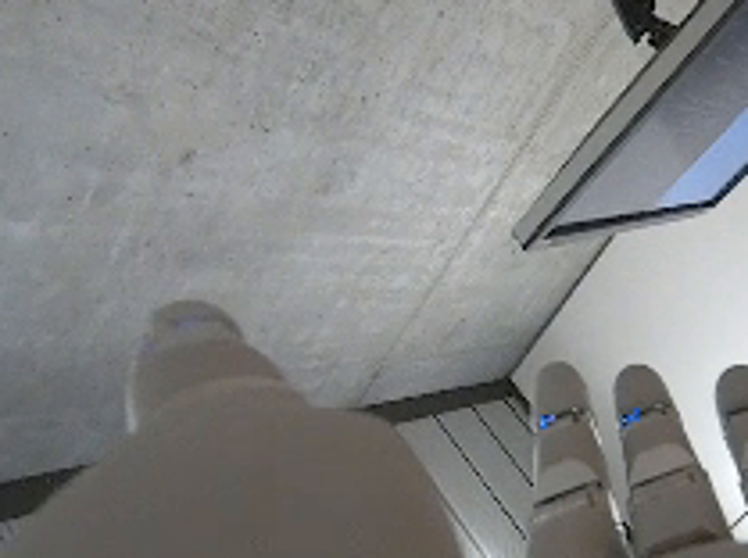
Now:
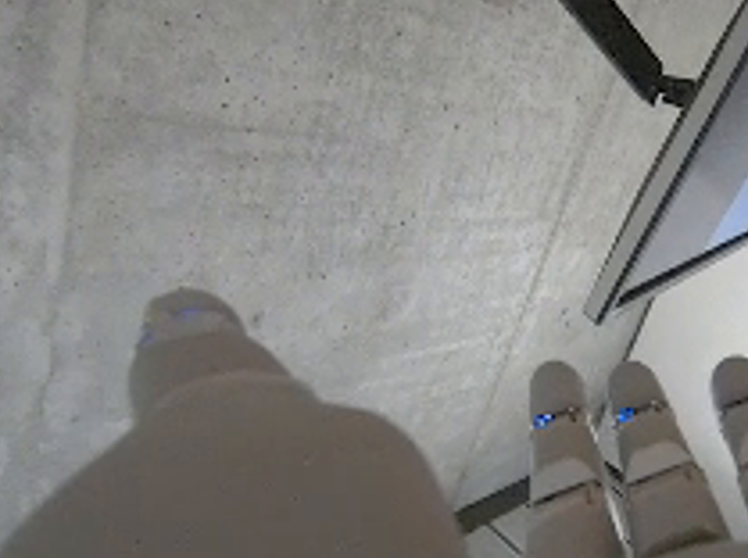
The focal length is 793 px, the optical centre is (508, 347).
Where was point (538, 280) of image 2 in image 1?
[493, 199]
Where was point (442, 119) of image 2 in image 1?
[425, 1]
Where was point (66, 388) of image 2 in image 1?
out of view
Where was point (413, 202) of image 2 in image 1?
[378, 80]
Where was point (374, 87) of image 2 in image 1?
out of view
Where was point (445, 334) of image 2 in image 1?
[386, 227]
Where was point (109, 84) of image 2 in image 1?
out of view
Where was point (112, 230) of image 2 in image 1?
[41, 15]
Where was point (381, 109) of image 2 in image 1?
out of view
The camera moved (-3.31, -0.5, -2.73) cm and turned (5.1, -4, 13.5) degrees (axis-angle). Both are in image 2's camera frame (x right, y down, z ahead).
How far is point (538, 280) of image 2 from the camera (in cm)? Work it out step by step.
Match in image 1: (493, 199)
Lens distortion: small, but non-square pixels can throw off triangulation
Depth by eye ≈ 200.3 cm
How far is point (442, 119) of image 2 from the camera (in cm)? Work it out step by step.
Match in image 1: (425, 1)
Lens distortion: small, but non-square pixels can throw off triangulation
Depth by eye ≈ 145.2 cm
